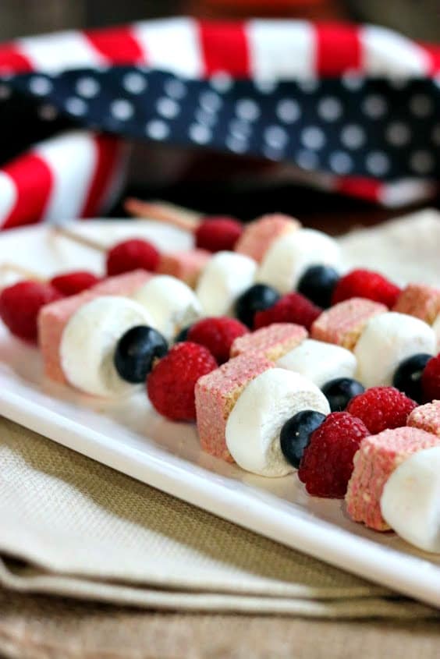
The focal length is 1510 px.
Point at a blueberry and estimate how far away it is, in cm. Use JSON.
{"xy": [138, 352], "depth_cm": 39.1}
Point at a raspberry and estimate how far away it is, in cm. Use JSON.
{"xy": [331, 455], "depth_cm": 34.5}
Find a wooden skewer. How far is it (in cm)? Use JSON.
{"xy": [164, 213], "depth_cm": 50.0}
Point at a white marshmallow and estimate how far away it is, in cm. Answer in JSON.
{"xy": [268, 419], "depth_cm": 35.6}
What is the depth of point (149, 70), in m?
0.545
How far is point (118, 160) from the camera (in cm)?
54.7
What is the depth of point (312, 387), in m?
0.362
